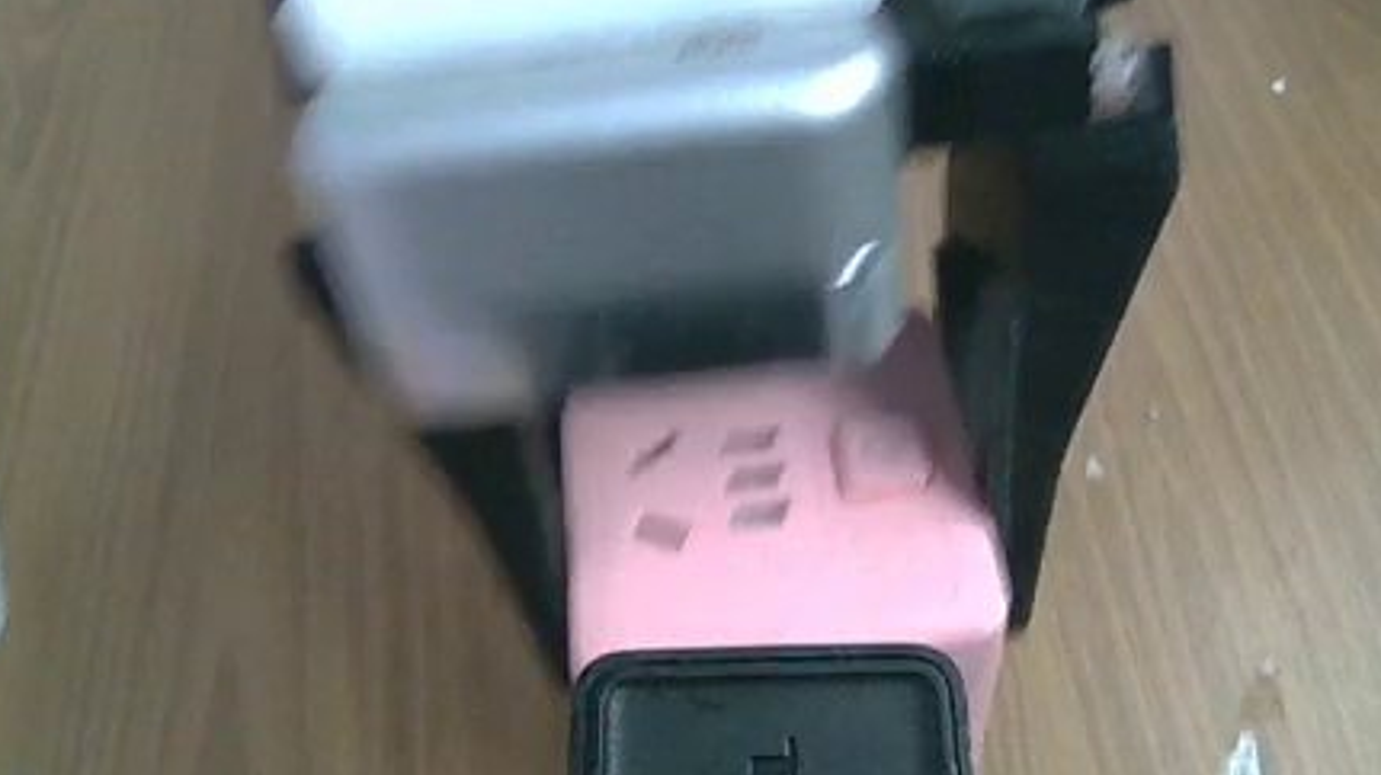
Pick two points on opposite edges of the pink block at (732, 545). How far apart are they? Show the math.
Actual size: about 5.8 cm
Endpoints: (570, 551), (993, 536)
Size in pixels = sqrt((993 - 570)^2 + (551 - 536)^2) = 423 px
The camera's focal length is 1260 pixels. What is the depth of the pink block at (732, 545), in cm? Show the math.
Depth = focal length * actual size / size in pixels = 1260 * 5.8 / 423 = 17.3 cm
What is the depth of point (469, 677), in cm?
26.0
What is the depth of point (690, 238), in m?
0.09
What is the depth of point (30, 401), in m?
0.30
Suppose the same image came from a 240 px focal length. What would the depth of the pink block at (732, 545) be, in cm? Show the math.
Depth = focal length * actual size / size in pixels = 240 * 5.8 / 423 = 3.3 cm
